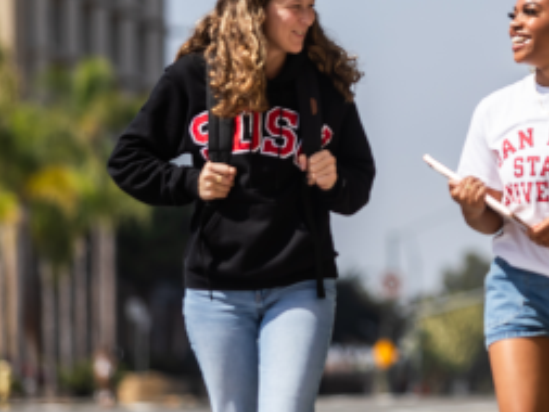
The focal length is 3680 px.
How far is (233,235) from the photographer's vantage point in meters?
11.3

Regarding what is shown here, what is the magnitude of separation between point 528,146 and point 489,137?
0.89 feet

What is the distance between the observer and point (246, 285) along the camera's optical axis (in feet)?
37.1

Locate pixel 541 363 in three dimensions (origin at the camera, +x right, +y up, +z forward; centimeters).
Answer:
(81, -48, 1122)

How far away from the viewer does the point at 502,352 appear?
11248 millimetres

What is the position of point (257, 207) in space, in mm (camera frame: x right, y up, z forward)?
(-53, -3, 11328)

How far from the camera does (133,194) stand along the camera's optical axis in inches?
453

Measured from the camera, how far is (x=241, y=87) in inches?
442

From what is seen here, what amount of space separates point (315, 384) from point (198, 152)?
0.89 metres

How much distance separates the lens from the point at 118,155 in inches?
458

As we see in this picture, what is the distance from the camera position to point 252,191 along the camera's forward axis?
11.3 m

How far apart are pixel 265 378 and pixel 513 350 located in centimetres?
76

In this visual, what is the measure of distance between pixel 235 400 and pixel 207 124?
866 mm

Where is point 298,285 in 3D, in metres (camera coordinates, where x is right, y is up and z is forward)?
(0.07, -0.24, 11.37)

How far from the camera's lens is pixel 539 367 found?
11203 millimetres

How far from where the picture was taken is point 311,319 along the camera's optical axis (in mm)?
11245
